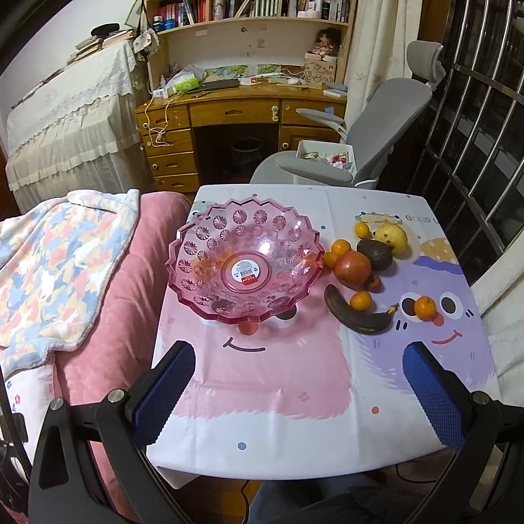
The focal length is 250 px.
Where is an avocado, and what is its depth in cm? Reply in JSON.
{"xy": [373, 253], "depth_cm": 45.9}
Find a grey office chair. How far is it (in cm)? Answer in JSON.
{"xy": [361, 133], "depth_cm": 85.0}
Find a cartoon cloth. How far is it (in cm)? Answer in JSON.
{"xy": [281, 387], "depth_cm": 35.3}
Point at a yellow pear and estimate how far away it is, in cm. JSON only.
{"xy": [392, 238], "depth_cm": 47.2}
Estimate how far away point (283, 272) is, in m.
0.459
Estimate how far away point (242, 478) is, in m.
0.264
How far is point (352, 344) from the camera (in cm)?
40.1
